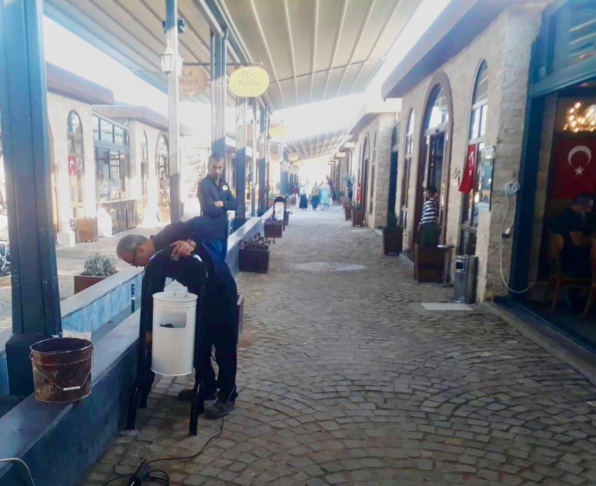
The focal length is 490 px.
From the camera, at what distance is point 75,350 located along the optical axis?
8.28 feet

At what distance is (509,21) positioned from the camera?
5828 millimetres

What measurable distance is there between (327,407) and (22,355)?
2.10 m

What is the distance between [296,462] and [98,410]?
1.23 meters

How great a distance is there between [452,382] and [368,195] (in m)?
13.9

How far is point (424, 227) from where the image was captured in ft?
26.6

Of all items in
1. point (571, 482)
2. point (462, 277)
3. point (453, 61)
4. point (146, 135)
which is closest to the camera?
point (571, 482)

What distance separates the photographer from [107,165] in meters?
15.0

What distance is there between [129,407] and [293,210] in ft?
79.3

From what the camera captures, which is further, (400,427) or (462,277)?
(462,277)

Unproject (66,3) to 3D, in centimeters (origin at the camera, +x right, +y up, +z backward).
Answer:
(-337, 349, -710)

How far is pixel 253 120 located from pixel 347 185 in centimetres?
1250

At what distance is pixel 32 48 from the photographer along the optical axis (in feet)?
8.84

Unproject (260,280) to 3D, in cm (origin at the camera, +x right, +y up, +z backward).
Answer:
(-62, -63, -816)

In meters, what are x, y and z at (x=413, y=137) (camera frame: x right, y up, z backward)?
(2.56, 2.34, -10.83)

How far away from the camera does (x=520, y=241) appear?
244 inches

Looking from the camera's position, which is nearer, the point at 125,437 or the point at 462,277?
the point at 125,437

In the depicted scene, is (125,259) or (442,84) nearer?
(125,259)

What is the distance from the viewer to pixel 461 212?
773 cm

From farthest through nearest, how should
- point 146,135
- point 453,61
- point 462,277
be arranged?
point 146,135 > point 453,61 > point 462,277

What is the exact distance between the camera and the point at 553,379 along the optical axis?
13.9 ft

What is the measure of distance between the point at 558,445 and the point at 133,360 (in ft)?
9.63

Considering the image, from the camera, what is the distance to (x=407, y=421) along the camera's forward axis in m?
3.51
